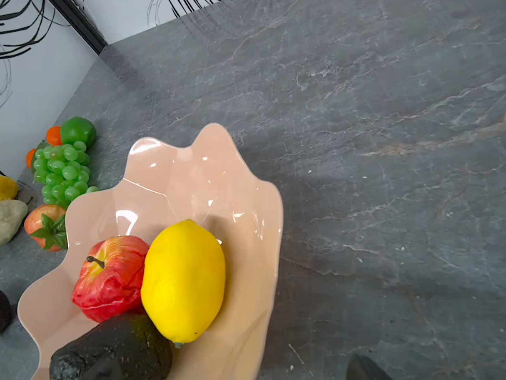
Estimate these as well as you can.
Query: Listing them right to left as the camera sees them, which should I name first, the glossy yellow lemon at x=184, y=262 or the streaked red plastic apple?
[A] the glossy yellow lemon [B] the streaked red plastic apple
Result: A
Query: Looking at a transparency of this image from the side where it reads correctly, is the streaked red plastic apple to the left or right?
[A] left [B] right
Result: A
